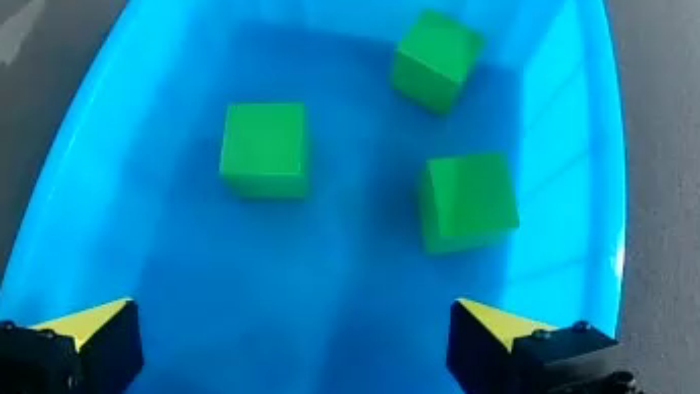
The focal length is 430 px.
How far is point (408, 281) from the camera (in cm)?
16.1
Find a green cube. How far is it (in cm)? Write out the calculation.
Pixel: (266, 141)
Endpoints: (222, 151), (307, 151)
Span in pixels = 307 - 222 = 85 px
Physical span: about 3.1 cm
Depth = focal length * physical span / span in pixels = 430 * 3.1 / 85 = 15.7 cm
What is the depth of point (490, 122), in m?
0.182
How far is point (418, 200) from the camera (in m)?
0.166
